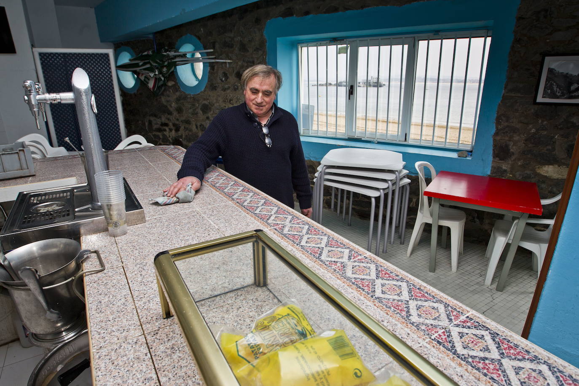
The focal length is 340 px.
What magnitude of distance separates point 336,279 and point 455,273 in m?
2.23

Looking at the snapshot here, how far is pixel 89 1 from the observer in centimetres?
605

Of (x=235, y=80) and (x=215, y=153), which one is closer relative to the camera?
(x=215, y=153)

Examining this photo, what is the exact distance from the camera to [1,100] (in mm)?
4234

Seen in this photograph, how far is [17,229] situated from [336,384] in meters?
1.21

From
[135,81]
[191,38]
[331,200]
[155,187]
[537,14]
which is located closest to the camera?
[155,187]

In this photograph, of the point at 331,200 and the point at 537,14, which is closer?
the point at 537,14

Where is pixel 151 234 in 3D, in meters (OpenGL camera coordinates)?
(-0.50, -0.15, -1.26)

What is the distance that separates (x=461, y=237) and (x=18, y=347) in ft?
10.8

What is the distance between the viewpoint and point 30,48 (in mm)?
4258

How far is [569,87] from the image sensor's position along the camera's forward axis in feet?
8.55

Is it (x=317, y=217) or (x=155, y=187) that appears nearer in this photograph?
(x=155, y=187)

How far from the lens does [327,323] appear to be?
25.5 inches

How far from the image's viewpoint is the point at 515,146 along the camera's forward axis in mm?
2908

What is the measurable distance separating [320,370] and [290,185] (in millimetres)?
1621

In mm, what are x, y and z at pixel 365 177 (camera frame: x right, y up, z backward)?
(677, 141, -3086)

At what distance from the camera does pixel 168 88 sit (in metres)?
5.80

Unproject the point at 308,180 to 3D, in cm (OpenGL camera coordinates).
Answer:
(12, 8, -227)

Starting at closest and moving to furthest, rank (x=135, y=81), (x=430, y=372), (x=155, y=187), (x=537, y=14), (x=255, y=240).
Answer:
1. (x=430, y=372)
2. (x=255, y=240)
3. (x=155, y=187)
4. (x=537, y=14)
5. (x=135, y=81)

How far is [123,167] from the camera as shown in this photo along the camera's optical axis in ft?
7.36

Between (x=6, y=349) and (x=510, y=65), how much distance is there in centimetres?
405

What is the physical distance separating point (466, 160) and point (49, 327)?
321cm

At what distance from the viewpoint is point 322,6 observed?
11.9 ft
